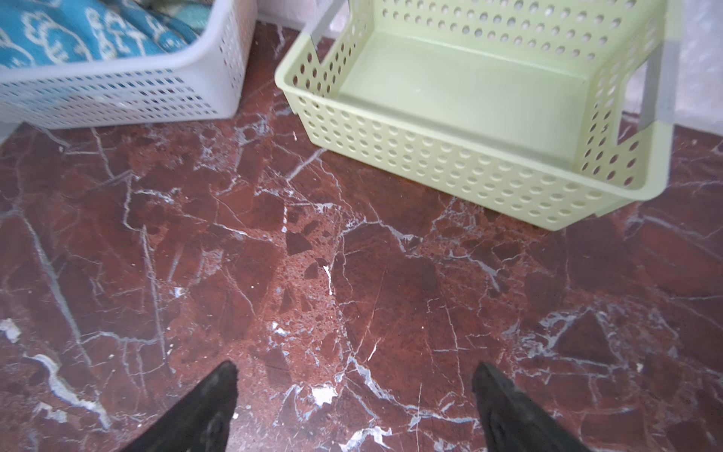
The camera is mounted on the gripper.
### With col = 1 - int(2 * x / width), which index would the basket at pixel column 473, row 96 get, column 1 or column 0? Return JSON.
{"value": "column 0"}

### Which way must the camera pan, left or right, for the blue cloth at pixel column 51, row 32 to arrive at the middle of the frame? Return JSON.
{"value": "left"}

